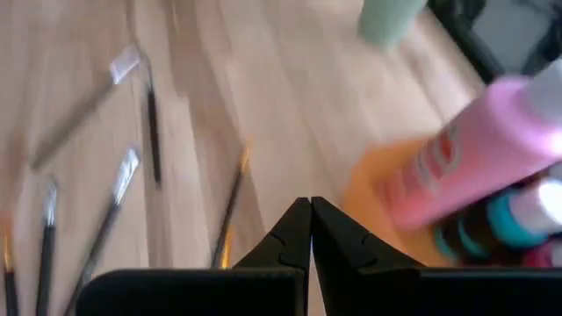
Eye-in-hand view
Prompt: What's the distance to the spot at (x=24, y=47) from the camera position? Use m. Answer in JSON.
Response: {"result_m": 0.264}

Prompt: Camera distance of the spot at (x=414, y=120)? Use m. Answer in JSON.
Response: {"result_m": 0.310}

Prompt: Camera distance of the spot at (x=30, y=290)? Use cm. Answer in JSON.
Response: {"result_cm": 18.2}

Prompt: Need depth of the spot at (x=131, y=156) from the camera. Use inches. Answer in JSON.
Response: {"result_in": 9.2}

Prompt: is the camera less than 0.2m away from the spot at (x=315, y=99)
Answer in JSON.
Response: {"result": false}

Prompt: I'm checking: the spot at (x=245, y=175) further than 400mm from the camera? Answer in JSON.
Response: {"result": false}

